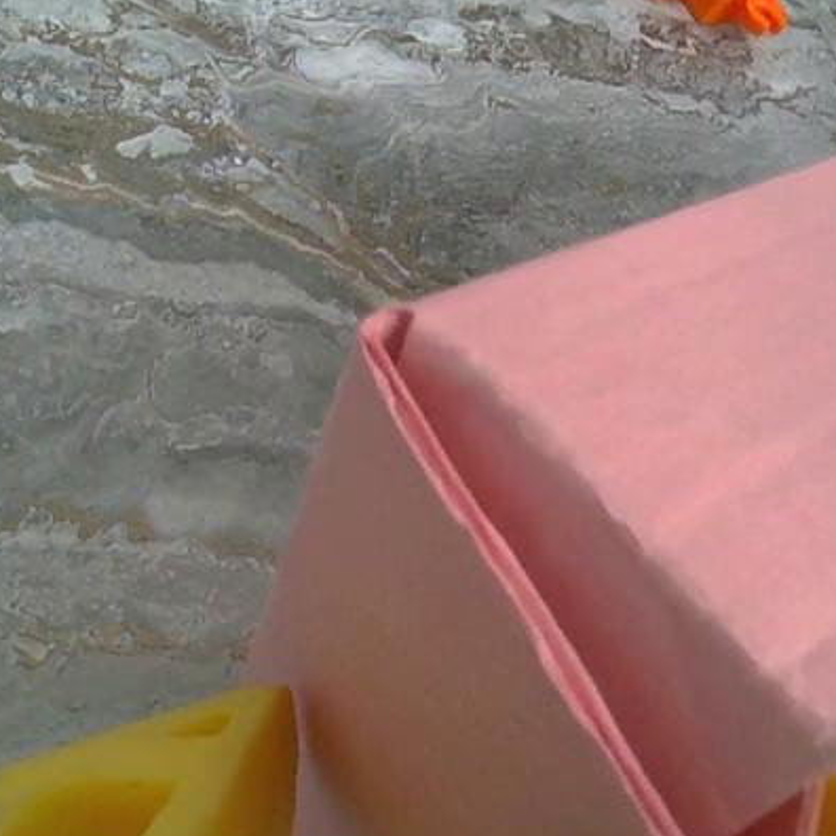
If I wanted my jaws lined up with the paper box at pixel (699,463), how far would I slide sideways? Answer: From here, 0.022 m right.
